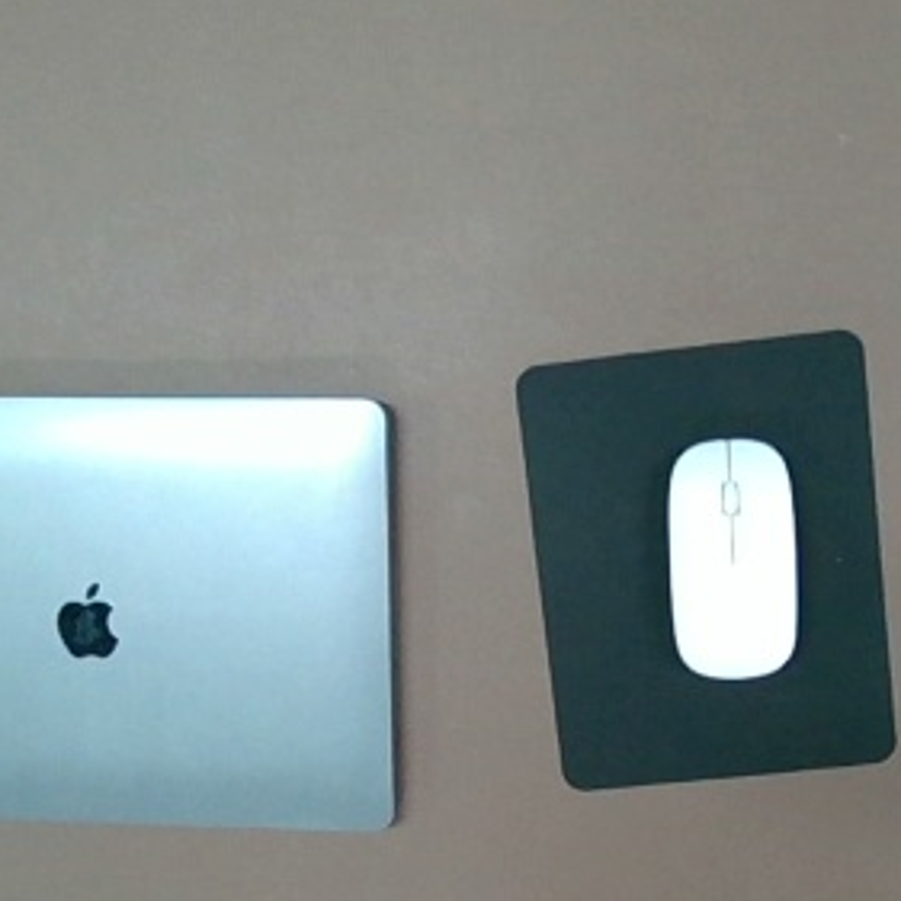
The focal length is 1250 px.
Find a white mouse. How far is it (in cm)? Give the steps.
Pixel: (729, 485)
Opposite edges: (732, 440), (732, 678)
Apparent size = 678 − 440 = 238 px
Real size ≈ 11.1 cm
Distance from the camera = focal length × real size / apparent size = 1250 × 11.1 / 238 = 58.3 cm
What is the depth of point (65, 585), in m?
0.609
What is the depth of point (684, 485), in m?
0.575
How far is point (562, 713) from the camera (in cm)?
61.5
